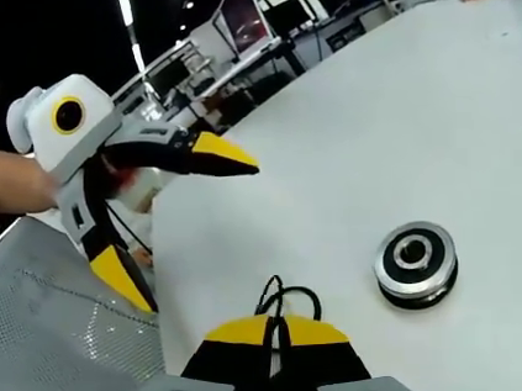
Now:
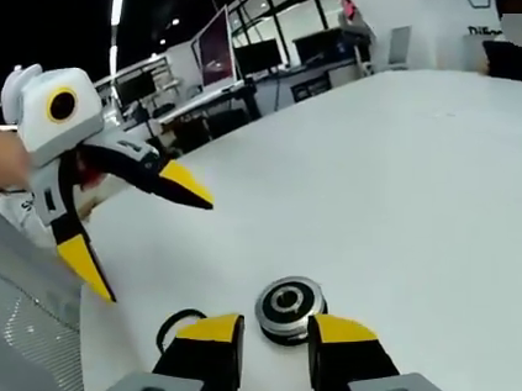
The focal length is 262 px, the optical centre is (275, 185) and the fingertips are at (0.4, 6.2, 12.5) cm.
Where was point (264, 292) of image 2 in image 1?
[382, 247]
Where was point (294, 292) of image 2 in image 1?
[420, 242]
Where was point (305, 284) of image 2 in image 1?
[430, 230]
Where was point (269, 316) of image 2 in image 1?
[393, 276]
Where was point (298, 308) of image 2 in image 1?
[428, 263]
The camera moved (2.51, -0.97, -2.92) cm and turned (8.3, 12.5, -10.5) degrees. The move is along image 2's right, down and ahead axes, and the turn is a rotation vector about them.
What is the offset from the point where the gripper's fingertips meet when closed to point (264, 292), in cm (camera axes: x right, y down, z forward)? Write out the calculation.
Match in image 1: (382, 247)
Lens distortion: too large to triangulate
Depth by eye ~ 15.6 cm
Right of the camera ~ -0.7 cm
Down from the camera ~ 6.8 cm
Offset = (right, down, depth) - fingertips = (-0.7, 6.8, 15.6) - (0.4, 6.2, 12.5) = (-1.1, 0.6, 3.1) cm
If I closed now, would that point be between the fingertips? no
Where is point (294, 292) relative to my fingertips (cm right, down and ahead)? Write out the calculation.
Match in image 1: (420, 242)
Lens distortion: too large to triangulate
Depth by eye ~ 14.7 cm
Right of the camera ~ 1.1 cm
Down from the camera ~ 6.4 cm
Offset = (right, down, depth) - fingertips = (1.1, 6.4, 14.7) - (0.4, 6.2, 12.5) = (0.7, 0.2, 2.2) cm
If I closed now, would that point be between the fingertips? no
